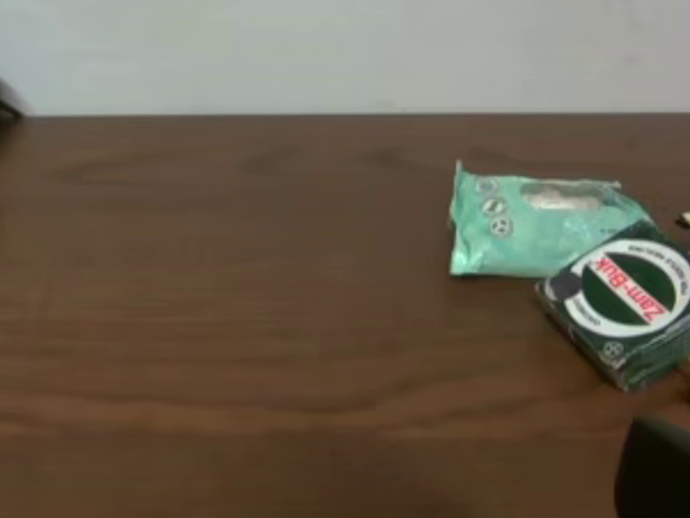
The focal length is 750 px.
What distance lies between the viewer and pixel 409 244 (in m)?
0.463

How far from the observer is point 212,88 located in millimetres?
601

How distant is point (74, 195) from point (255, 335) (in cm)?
19.5

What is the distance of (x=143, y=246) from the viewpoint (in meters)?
0.444

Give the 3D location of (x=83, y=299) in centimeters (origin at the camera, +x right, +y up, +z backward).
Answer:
(-14.4, -2.2, -39.5)

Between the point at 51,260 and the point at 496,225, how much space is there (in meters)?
0.257

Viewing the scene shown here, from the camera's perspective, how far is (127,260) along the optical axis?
42.8 cm

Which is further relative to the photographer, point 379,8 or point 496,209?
point 379,8

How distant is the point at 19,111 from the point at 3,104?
0.014m

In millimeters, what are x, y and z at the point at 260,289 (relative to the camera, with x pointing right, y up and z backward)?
(-48, -17, -414)

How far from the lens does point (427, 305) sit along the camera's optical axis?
41.3 cm

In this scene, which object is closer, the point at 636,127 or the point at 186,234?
the point at 186,234

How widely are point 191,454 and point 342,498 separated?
65mm

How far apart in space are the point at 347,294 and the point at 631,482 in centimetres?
31.9

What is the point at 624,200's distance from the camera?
0.452 metres

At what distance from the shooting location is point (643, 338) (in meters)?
0.365

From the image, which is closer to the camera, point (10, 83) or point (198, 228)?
point (198, 228)

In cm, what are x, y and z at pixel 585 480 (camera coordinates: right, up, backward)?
(9.5, -8.9, -32.3)

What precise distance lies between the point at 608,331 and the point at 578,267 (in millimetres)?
40

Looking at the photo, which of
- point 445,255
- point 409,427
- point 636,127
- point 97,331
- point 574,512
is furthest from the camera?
point 636,127

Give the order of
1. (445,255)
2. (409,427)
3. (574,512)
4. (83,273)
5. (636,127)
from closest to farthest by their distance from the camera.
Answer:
1. (574,512)
2. (409,427)
3. (83,273)
4. (445,255)
5. (636,127)

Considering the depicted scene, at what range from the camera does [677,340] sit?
36.8 cm

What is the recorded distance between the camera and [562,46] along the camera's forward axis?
24.49 inches
